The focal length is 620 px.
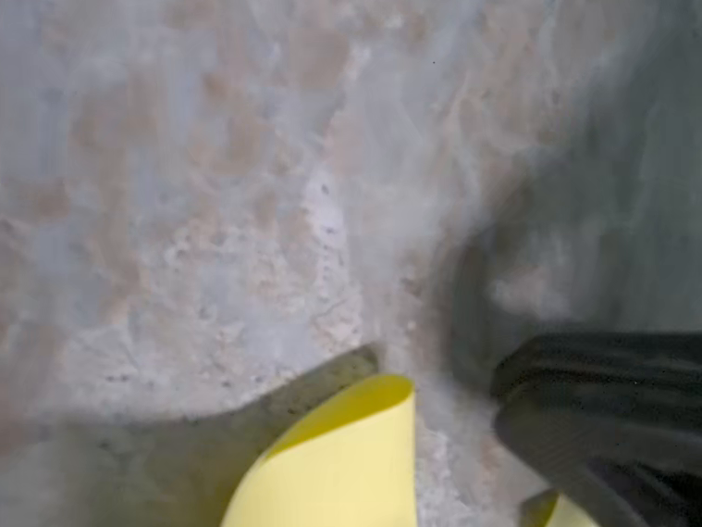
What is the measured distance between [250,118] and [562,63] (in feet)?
0.257

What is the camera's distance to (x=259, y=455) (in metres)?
0.088

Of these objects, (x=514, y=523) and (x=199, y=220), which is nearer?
(x=199, y=220)

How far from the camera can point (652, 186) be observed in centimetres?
17.3

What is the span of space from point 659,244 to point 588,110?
0.051 metres

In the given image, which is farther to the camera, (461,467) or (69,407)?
(461,467)

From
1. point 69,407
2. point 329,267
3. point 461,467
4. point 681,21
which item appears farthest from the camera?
point 681,21

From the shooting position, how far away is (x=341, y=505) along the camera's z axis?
0.096 meters

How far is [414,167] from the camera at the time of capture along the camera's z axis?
0.109 meters

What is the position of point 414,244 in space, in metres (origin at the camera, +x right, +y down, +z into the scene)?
(0.010, -0.002, 0.110)

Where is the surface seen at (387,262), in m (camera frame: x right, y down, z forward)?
(0.005, 0.001, 0.106)

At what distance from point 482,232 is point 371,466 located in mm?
48

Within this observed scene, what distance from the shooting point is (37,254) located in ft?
0.215

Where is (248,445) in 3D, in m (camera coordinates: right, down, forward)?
(-0.015, 0.025, 0.086)

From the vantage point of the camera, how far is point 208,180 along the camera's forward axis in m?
0.081

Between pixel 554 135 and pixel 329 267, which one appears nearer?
pixel 329 267

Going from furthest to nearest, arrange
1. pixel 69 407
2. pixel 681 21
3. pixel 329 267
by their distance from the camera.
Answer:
1. pixel 681 21
2. pixel 329 267
3. pixel 69 407

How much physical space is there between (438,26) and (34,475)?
89 millimetres

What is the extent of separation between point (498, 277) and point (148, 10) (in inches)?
3.15

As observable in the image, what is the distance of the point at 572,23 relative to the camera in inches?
5.53

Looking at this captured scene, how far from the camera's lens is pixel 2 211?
6.3 cm

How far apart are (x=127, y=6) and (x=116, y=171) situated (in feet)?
0.056

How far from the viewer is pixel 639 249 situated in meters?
0.171
